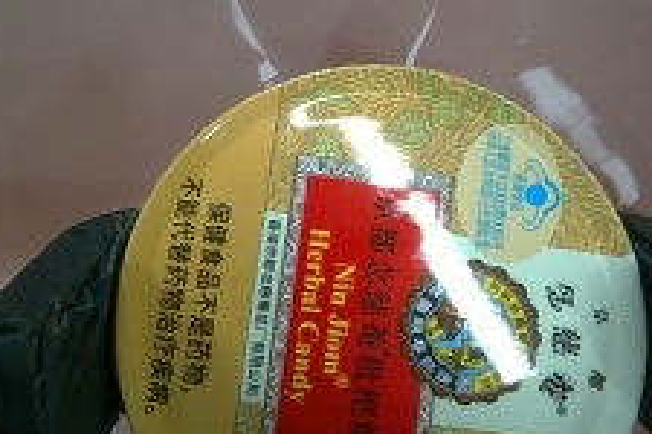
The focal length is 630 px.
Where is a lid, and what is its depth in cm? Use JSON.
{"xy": [381, 313], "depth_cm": 7.7}
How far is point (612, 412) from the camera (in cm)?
7.6
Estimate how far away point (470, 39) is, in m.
0.20
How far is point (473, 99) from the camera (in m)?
0.08
